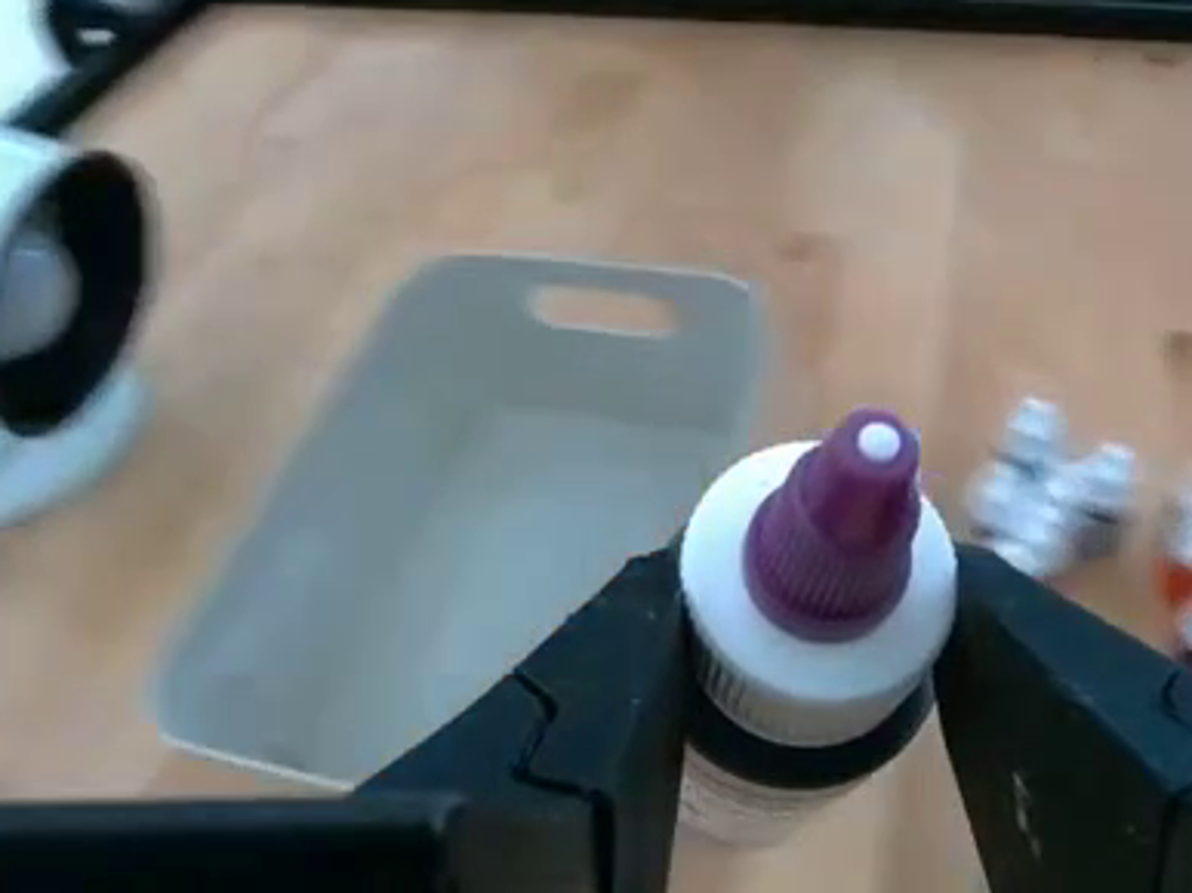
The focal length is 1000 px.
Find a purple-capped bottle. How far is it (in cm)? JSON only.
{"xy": [817, 565], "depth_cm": 8.3}
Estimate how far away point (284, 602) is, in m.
0.32
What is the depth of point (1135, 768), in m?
0.06
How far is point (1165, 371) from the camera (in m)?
0.41
